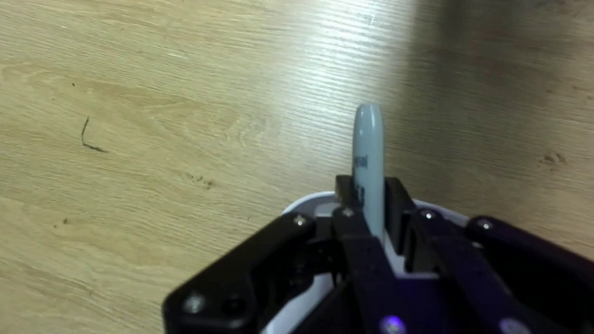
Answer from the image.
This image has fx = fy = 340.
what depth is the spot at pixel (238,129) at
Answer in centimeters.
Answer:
about 31.7 cm
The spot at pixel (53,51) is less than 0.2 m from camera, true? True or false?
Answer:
false
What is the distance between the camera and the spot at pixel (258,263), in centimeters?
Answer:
about 9.7 cm
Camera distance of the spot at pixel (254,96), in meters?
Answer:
about 0.320 m
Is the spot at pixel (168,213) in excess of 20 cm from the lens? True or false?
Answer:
true
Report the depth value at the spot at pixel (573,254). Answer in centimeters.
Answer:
about 10.4 cm
